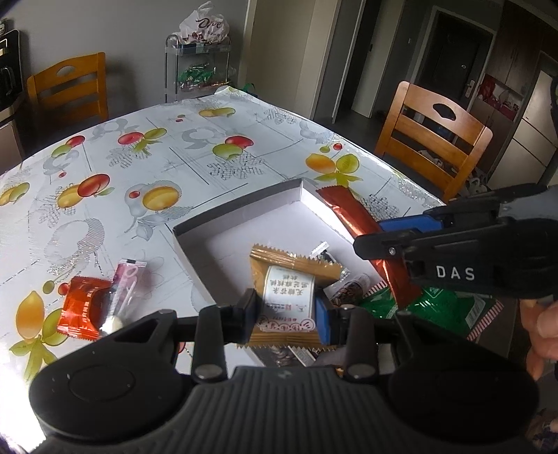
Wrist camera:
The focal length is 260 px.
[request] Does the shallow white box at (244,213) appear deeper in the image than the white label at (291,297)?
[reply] Yes.
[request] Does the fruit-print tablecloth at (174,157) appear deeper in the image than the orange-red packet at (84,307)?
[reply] Yes.
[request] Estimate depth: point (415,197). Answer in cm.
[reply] It's about 40.7 cm away.
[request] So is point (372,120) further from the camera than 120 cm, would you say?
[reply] Yes.
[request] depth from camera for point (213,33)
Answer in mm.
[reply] It's about 993 mm away.
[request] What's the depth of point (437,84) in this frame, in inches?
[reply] 115.5 in from the camera.
